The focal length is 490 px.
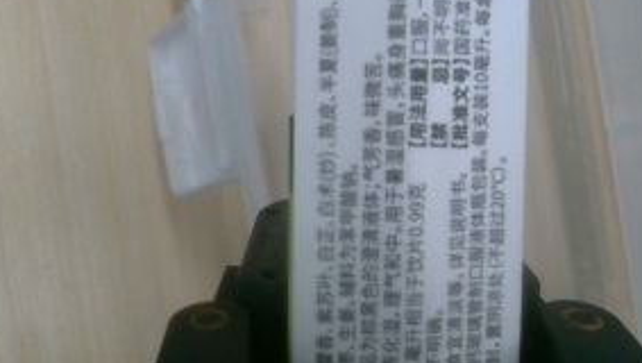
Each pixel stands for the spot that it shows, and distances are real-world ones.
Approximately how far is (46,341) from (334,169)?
263mm

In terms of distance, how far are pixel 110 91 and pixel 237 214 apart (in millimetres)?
94

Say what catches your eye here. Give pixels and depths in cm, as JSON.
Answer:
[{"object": "white-sided box", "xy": [407, 159], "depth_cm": 6.6}]

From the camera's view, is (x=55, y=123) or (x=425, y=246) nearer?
(x=425, y=246)

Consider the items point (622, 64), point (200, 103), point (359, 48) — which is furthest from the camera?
point (622, 64)

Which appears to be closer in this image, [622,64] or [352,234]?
[352,234]

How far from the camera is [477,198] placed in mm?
67

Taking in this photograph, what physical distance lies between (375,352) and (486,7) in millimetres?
49

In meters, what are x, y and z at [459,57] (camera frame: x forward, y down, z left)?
(0.066, -0.016, -0.018)

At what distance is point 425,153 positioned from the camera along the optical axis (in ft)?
0.22

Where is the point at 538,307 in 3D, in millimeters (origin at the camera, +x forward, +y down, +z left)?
(74, 19, -33)

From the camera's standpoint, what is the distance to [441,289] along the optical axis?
0.219 feet

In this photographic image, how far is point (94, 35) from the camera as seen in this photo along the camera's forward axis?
0.867ft

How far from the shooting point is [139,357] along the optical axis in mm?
267

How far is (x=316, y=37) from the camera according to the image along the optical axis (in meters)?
0.07

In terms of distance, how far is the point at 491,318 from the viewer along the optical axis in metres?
0.07

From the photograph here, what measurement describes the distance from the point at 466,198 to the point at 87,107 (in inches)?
9.78

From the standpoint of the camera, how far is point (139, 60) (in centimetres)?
26.6
